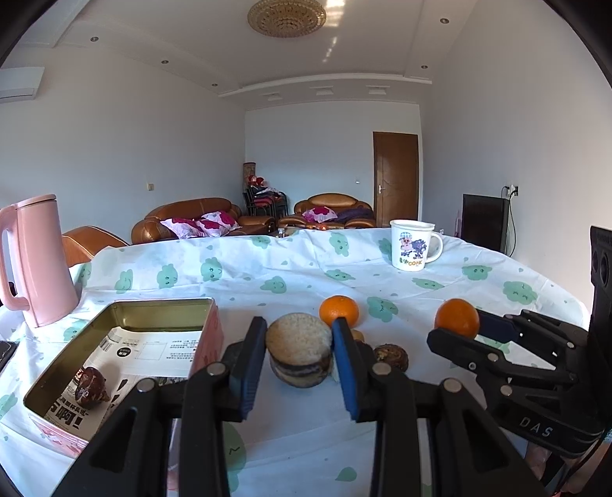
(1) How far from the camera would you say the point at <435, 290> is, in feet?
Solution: roughly 1.2 feet
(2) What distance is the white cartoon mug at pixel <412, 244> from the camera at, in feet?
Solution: roughly 1.5 feet
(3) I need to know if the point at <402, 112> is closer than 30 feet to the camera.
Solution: yes
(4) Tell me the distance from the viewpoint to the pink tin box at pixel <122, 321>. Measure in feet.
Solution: roughly 0.8 feet
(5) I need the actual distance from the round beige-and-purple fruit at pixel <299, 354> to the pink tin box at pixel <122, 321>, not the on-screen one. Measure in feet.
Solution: roughly 0.9 feet
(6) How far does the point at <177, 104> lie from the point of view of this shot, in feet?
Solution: roughly 8.8 feet
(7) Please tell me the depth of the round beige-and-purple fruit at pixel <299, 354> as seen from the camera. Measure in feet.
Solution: roughly 0.3 feet
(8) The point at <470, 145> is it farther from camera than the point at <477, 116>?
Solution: yes
